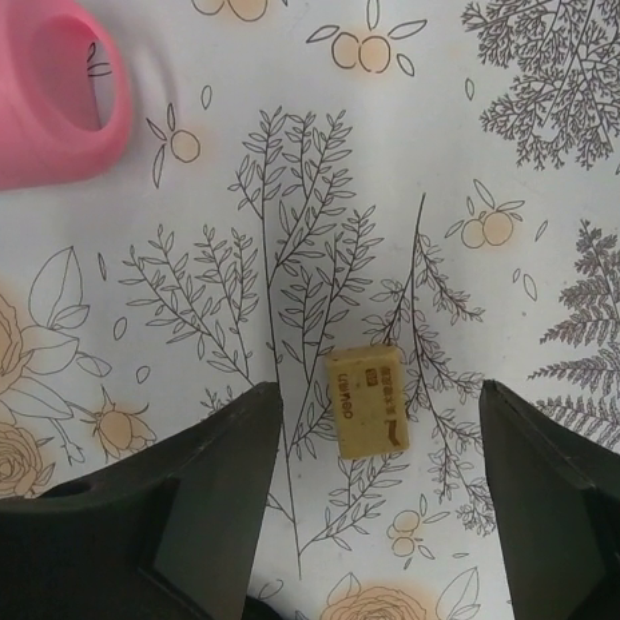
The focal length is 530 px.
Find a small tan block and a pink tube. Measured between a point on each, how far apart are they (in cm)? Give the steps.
Small tan block: at (364, 402), depth ≈ 15.7 cm
Pink tube: at (30, 94), depth ≈ 10.5 cm
Difference across the image ≈ 9.6 cm
Depth difference = 15.7 - 10.5 = 5.2 cm
Total distance = √(difference across the image² + depth difference²) = √(9.6² + 5.2²) = 10.9 cm
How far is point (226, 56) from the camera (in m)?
0.141
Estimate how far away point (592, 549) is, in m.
0.071
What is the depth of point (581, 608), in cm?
7.5
